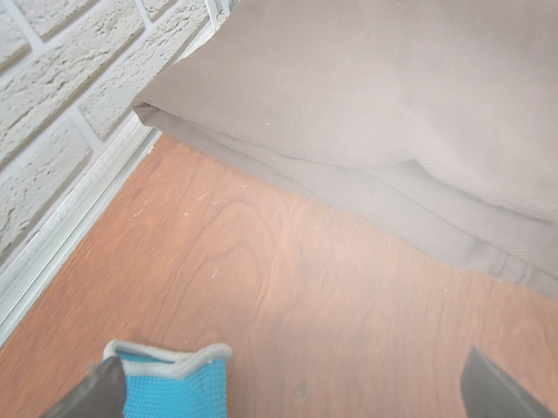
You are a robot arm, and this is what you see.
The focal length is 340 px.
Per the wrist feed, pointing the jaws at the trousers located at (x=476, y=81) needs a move up.
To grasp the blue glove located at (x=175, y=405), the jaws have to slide left.
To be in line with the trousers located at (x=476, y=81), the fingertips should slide 11cm to the right.
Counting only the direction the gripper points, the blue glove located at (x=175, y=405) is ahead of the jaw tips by 2cm.
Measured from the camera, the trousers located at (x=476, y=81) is 21cm away.
